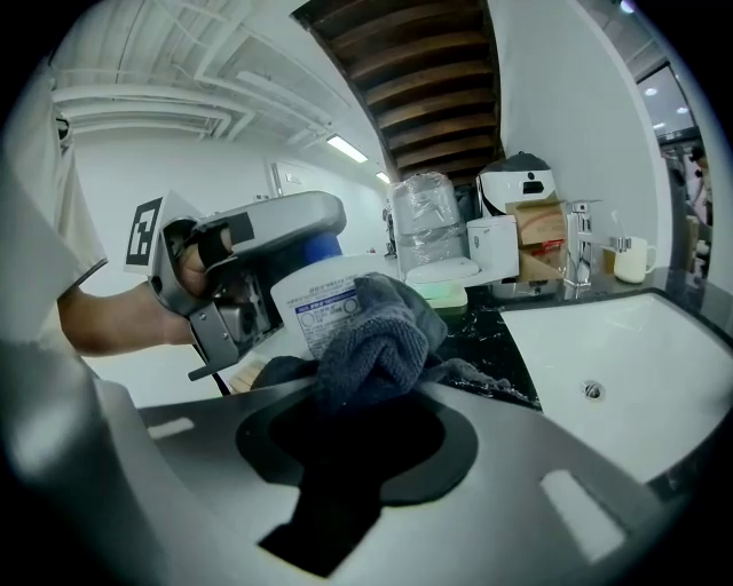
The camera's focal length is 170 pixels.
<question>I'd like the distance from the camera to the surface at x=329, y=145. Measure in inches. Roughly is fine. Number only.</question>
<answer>100</answer>
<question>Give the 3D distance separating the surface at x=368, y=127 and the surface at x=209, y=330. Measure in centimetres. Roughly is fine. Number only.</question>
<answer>317</answer>
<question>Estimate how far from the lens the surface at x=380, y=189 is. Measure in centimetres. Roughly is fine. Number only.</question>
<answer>484</answer>
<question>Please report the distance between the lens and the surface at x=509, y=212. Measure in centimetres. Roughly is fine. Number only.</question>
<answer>81</answer>
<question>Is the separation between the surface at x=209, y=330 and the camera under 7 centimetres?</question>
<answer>no</answer>
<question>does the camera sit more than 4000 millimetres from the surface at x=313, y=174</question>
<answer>no</answer>
